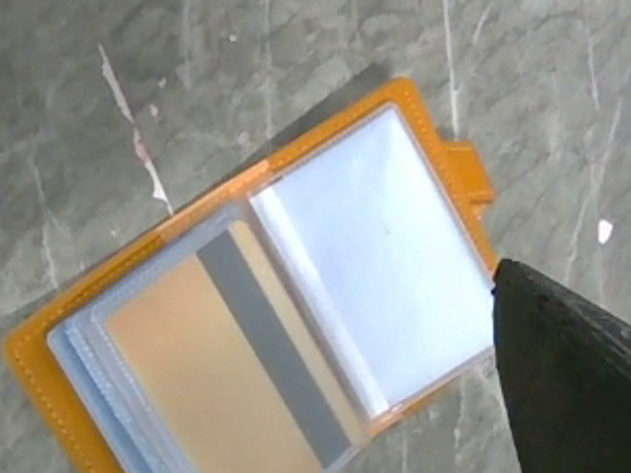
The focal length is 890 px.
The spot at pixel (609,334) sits 11.0cm from the camera.
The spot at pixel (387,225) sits 29.8cm from the camera.
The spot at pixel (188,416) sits 26.6cm from the camera.
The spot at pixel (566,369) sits 11.5cm from the camera.
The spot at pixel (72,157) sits 25.7cm from the camera.
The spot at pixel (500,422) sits 35.0cm from the camera.
